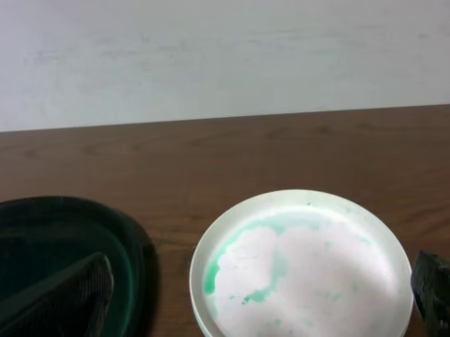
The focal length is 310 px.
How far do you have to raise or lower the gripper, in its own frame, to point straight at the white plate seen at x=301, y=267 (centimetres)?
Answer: 13.2 centimetres down
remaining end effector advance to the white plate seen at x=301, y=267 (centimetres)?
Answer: approx. 14.8 centimetres
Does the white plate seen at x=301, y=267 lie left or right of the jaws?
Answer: right
